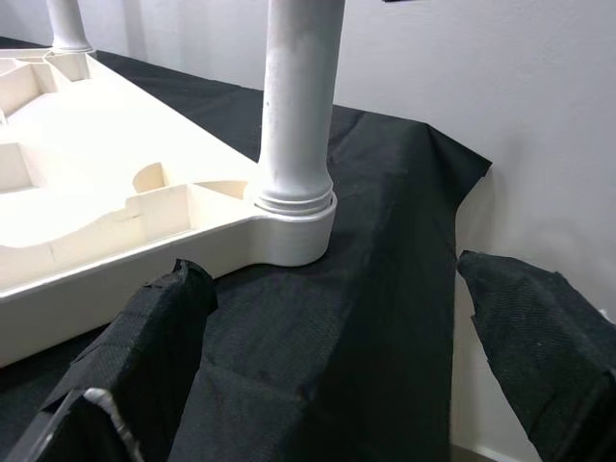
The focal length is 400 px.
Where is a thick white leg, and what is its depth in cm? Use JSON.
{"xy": [294, 183], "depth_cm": 21.8}
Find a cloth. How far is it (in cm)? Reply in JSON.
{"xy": [549, 344], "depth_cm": 7.1}
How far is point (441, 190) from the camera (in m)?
0.476
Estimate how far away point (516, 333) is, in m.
0.080
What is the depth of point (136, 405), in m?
0.064
